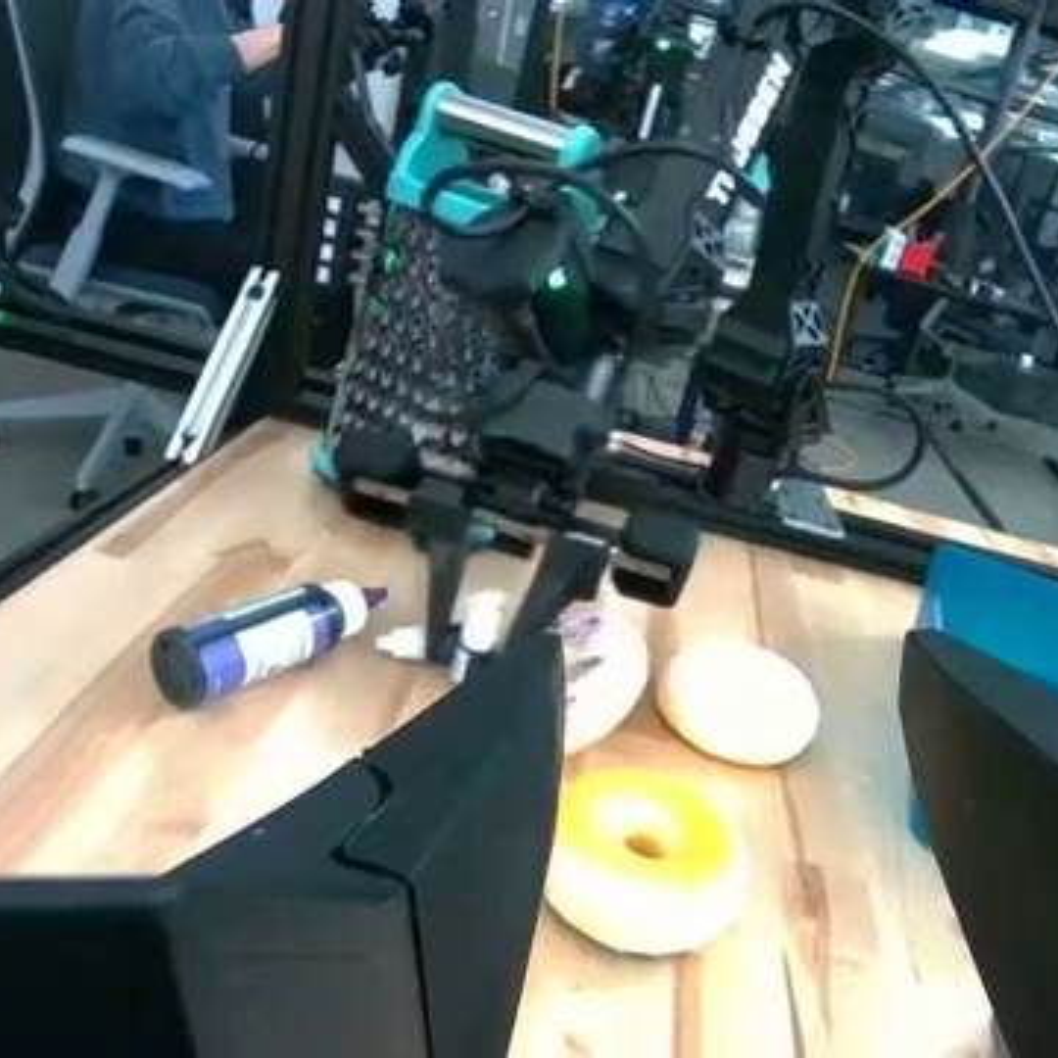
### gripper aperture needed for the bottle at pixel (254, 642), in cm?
3.2 cm

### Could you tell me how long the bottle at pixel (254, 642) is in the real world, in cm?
11.3 cm

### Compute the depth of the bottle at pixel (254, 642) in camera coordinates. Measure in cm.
40.6 cm

